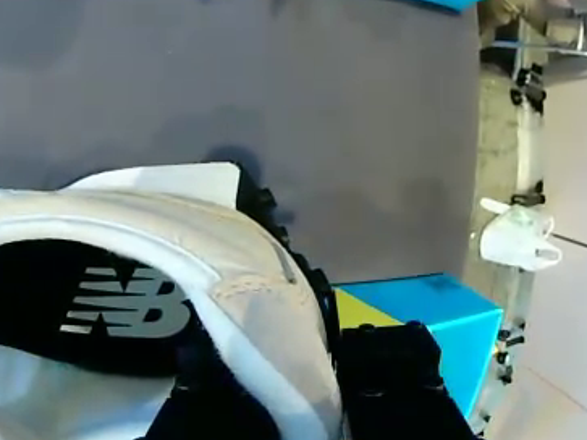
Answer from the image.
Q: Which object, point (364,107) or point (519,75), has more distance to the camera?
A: Point (519,75)
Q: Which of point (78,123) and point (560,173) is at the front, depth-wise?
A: Point (78,123)
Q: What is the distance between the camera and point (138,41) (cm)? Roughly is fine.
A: 34 cm
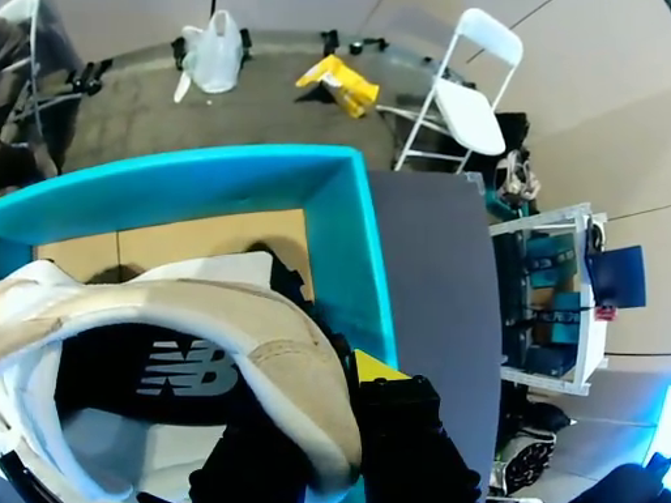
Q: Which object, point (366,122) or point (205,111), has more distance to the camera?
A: Point (366,122)
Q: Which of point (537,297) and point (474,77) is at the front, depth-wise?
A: Point (537,297)
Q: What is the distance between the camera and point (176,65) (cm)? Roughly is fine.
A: 95 cm
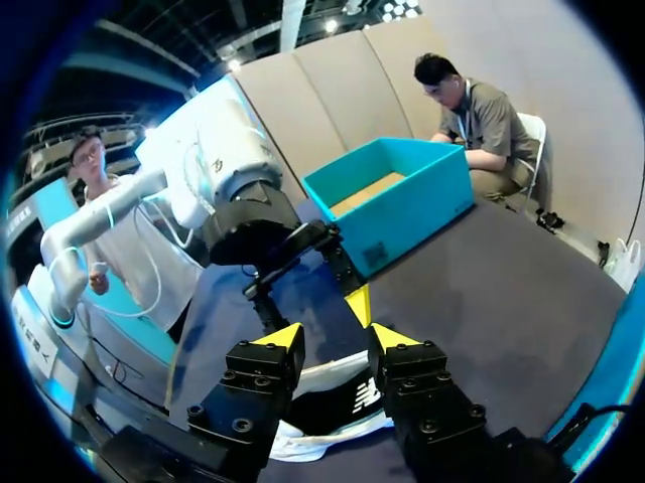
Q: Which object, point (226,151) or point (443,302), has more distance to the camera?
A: Point (443,302)
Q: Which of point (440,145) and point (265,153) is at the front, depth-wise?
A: Point (265,153)
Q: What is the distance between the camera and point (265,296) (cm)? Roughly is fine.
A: 23 cm
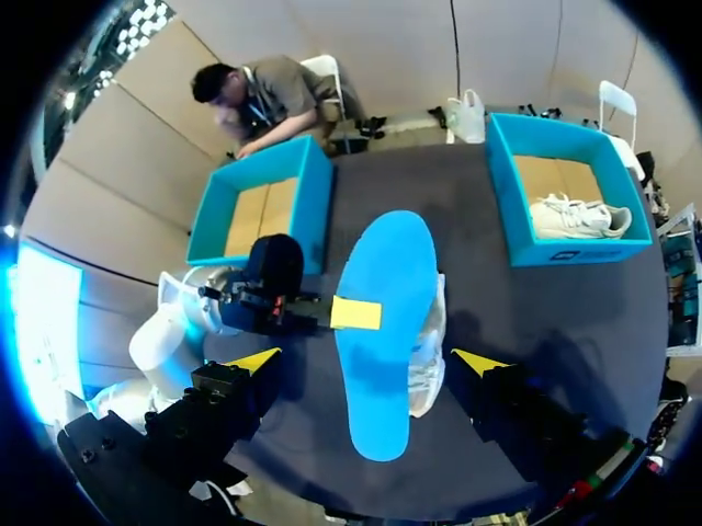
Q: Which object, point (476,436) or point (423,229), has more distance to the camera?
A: Point (476,436)
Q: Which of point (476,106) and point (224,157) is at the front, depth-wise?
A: Point (476,106)
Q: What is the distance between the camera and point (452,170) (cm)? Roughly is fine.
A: 50 cm
